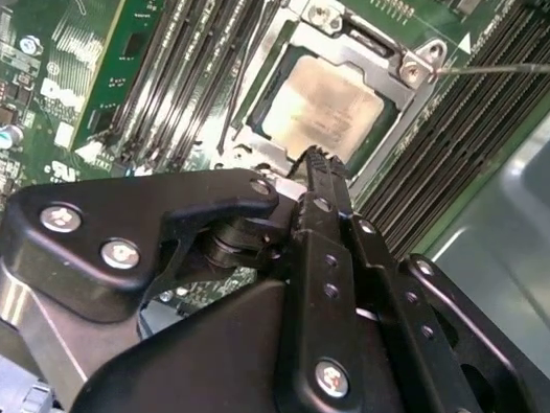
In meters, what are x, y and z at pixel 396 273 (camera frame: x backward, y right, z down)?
(-0.102, 0.030, 0.017)

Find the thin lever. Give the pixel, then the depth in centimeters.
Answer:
(521, 66), 17.0 centimeters

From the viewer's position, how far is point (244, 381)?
6.3cm

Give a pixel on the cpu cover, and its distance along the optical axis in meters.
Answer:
(366, 45), 0.167 meters

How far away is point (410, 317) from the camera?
0.280ft

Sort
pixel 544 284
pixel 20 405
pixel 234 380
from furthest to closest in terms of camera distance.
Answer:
1. pixel 20 405
2. pixel 544 284
3. pixel 234 380

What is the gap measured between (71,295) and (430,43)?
16.4 cm

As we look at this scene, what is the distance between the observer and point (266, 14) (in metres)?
0.165

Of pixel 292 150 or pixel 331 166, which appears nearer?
pixel 331 166

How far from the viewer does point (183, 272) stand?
4.03 inches

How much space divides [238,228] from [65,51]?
0.126m

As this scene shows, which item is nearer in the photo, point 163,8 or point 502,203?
point 163,8

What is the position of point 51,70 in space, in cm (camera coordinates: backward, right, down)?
(-17.9, -9.6, -5.8)

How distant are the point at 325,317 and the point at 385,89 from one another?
0.129 metres

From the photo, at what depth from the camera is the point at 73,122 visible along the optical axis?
191 mm

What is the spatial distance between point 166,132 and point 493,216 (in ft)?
0.514

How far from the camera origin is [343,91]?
0.572ft

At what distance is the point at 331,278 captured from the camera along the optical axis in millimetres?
87

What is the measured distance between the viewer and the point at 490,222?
19.1 centimetres
